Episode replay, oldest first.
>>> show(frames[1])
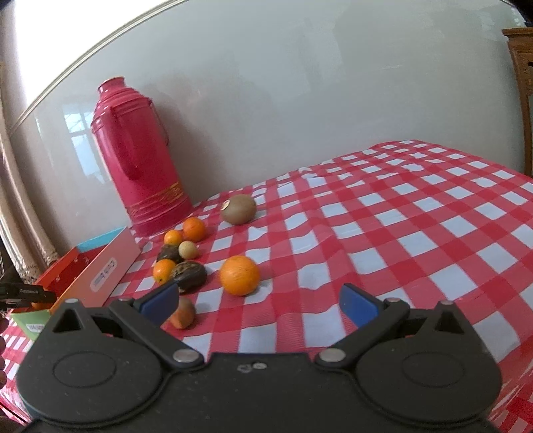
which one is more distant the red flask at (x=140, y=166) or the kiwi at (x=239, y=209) the red flask
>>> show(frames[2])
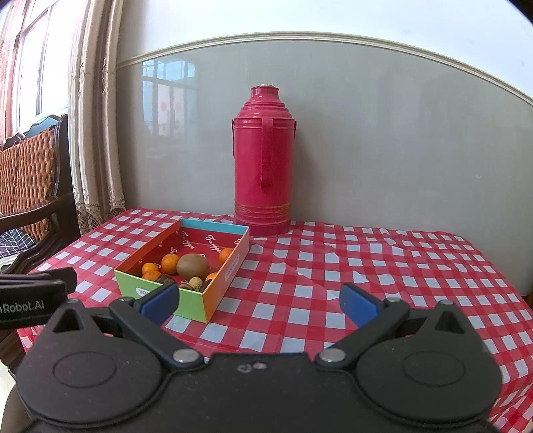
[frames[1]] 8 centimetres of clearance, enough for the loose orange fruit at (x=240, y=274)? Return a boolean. true
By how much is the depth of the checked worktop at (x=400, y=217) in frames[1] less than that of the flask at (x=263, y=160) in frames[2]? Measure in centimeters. 26.8 centimetres
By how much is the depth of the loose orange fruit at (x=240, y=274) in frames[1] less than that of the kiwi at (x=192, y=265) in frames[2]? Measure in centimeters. 19.2 centimetres
